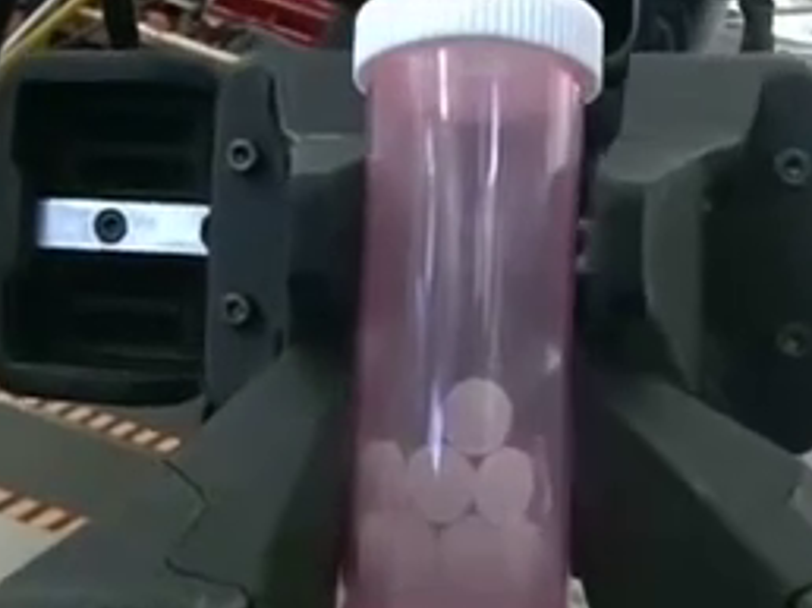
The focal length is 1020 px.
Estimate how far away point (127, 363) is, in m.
0.171
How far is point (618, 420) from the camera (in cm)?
8.4
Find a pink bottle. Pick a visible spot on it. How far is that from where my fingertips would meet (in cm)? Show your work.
Where the fingertips would meet: at (456, 380), depth ≈ 11.0 cm
Pink bottle: at (473, 45), depth ≈ 9.6 cm
Forward = object depth - fingertip depth = 9.6 - 11.0 = -1.4 cm
Right of the fingertips ≈ 0.0 cm
Down from the fingertips ≈ -3.4 cm
Distance = √(forward² + right² + down²) = √((-1.4)² + 0.0² + (-3.4)²) = 3.7 cm
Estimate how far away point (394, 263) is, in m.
0.096
